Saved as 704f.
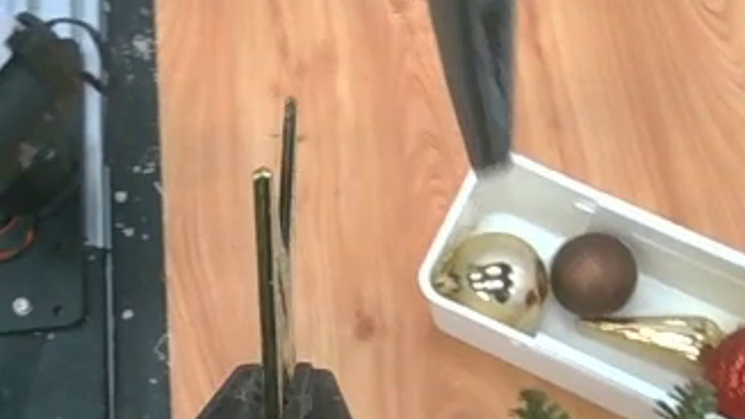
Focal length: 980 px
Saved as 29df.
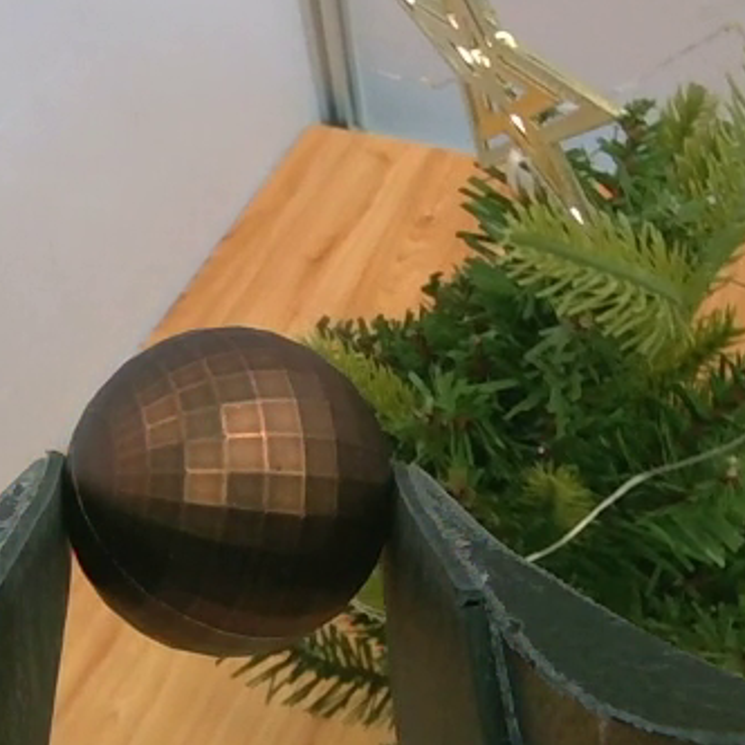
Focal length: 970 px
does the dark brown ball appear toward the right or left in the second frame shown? left
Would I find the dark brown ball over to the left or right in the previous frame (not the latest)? right
